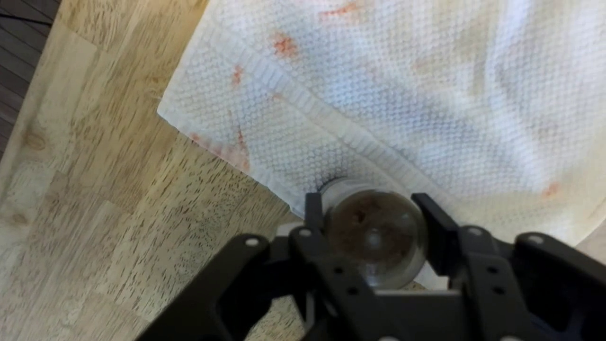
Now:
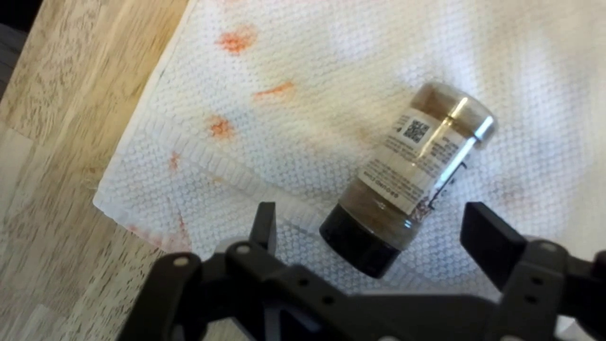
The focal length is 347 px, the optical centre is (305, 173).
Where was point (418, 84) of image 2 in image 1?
[479, 17]
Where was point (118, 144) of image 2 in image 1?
[182, 55]
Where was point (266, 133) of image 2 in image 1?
[328, 55]
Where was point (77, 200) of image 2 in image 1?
[141, 107]
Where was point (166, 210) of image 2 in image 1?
[227, 122]
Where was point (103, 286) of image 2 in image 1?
[165, 188]
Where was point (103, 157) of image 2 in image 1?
[167, 67]
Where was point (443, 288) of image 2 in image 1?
[470, 208]
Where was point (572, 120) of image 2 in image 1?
out of view
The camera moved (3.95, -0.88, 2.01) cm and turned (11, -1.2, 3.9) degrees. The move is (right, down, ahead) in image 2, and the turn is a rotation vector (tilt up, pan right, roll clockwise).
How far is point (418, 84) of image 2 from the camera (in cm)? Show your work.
Match in image 1: (479, 17)
Lens distortion: small
With the camera's turn undone = (479, 17) rotated by (-11, 1.2, -3.9) degrees = (468, 80)
Shift in x = 468 - 418 = 50 px
Pixels from centre = 468 - 305 = 163 px
Depth = (focal length * move right - pixels from centre * move ahead) / shift = (347 * 3.95 - 163 * 2.01) / 50 = (1370.65 - 327.63) / 50 = 1043.02 / 50 = 20.9 cm
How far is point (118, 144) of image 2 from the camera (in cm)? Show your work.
Match in image 1: (182, 55)
Lens distortion: small
With the camera's turn undone = (182, 55) rotated by (-11, 1.2, -3.9) degrees = (190, 134)
Shift in x = 190 - 118 = 72 px
Pixels from centre = 190 - 305 = -115 px
Depth = (focal length * move right - pixels from centre * move ahead) / shift = (347 * 3.95 - (-115) * 2.01) / 72 = (1370.65 - (-231.15)) / 72 = 1601.8 / 72 = 22.2 cm
